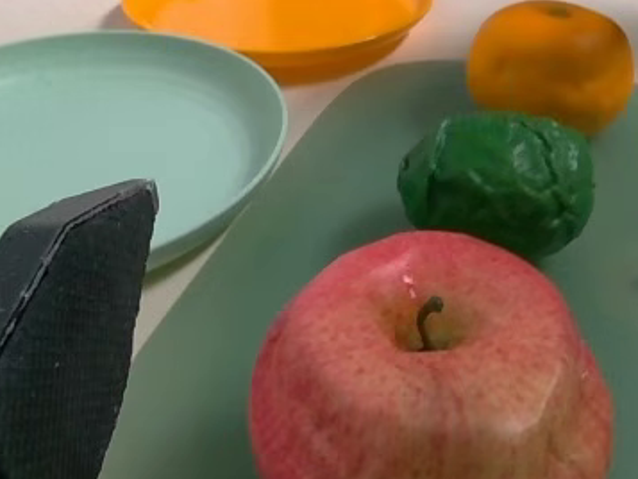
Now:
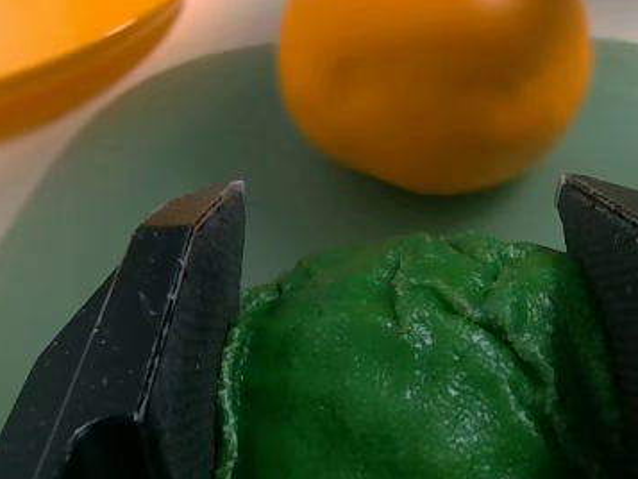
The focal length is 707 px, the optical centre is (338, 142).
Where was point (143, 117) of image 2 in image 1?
[384, 83]
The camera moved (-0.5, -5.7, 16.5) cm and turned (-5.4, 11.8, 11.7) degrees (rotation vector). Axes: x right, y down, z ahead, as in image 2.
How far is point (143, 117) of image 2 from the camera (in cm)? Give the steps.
Match in image 1: (384, 83)
Lens distortion: small
Corrected for the turn = (384, 83) rotated by (5.4, -11.8, -11.7) degrees = (218, 21)
Shift in y = 21 - 117 = -96 px
Pixels from centre = 21 - 142 = -121 px
Depth = (focal length * move down - pixels from centre * move ahead) / shift = (707 * (-5.7) - (-121) * 16.5) / (-96) = (-4029.9 - (-1996.5)) / (-96) = -2033.4 / (-96) = 21.2 cm
